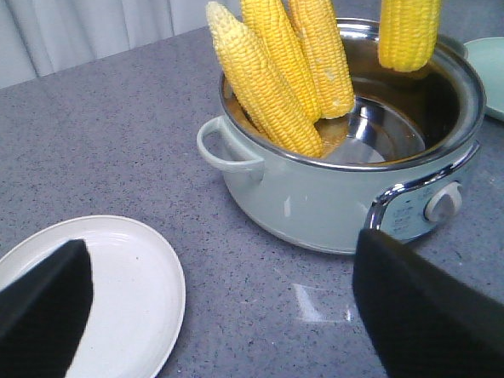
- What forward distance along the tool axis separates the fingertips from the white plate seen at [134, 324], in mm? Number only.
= 194
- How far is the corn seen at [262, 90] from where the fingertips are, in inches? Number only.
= 11.0
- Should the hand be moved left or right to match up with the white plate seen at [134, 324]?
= left
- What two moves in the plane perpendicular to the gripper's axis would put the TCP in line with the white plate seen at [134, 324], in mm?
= 77 left and 207 down
